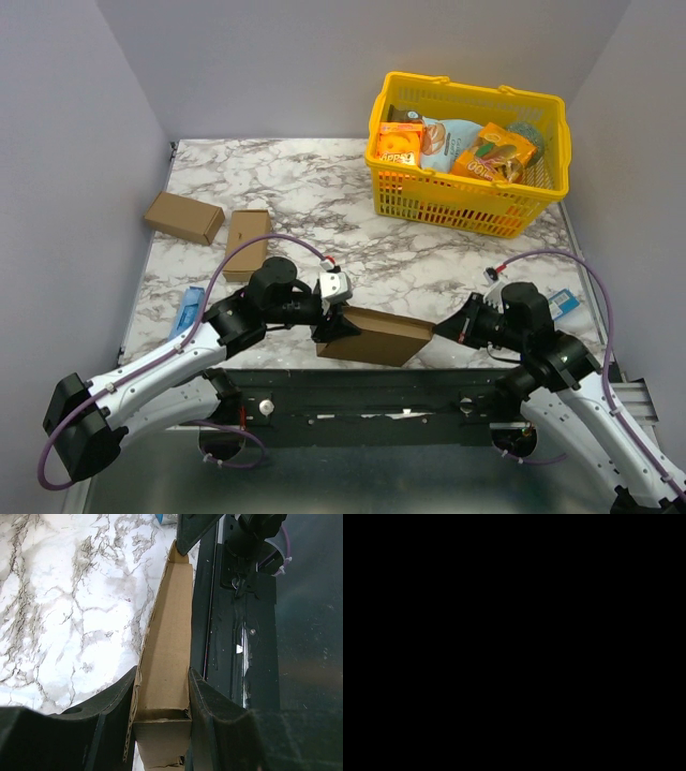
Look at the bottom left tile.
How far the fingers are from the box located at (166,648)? 1.7 cm.
